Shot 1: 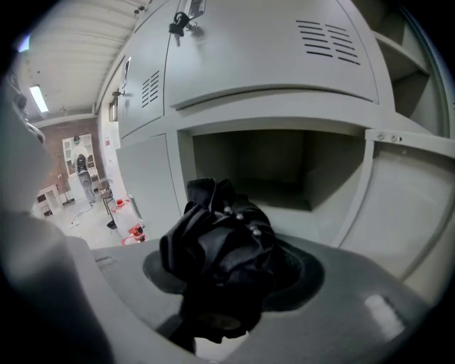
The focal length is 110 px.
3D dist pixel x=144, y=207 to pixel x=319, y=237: 459 mm.
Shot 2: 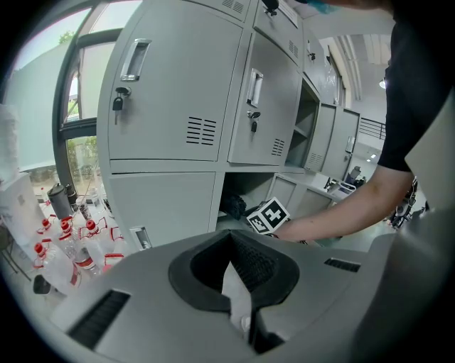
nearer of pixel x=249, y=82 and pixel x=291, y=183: Pixel x=249, y=82.
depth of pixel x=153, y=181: 220 mm.
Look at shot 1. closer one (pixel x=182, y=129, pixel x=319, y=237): Pixel x=182, y=129.
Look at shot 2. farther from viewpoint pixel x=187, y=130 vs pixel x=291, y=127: Pixel x=291, y=127.
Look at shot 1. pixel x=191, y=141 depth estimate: 167 mm.
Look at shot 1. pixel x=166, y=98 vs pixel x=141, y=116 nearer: Pixel x=166, y=98.
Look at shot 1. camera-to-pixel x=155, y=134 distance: 167 mm.
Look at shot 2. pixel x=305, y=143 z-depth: 582 mm.
